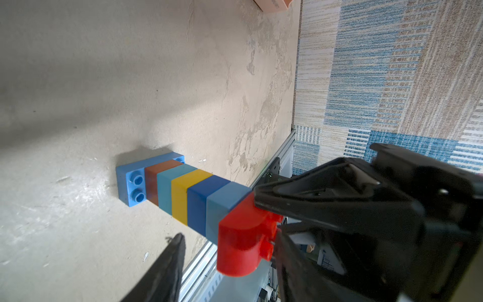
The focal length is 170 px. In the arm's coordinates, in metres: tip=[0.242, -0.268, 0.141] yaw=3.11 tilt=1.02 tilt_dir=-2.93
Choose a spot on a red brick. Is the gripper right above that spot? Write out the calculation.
Red brick: at (240, 242)
Going straight down, the gripper lands at: (233, 241)
Gap right in the picture ≈ 0.001 m
Gap up in the picture ≈ 0.000 m
Picture right, in the arm's axes = (cos(yaw), sin(yaw)) = (cos(3.11), sin(3.11)) = (-1.000, 0.032)
Picture up, in the arm's axes = (-sin(yaw), cos(yaw)) = (-0.032, -1.000)
Move = gap right * picture right + gap up * picture up = 0.001 * (-1.000, 0.032) + 0.000 * (-0.032, -1.000) = (-0.001, 0.000) m
New position = tip + move = (0.242, -0.268) + (-0.001, 0.000) = (0.241, -0.268) m
Length of the move = sqrt((-0.001)^2 + 0.000^2) = 0.001 m
Lined up (within 0.02 m)? 0.001 < 0.02, so yes
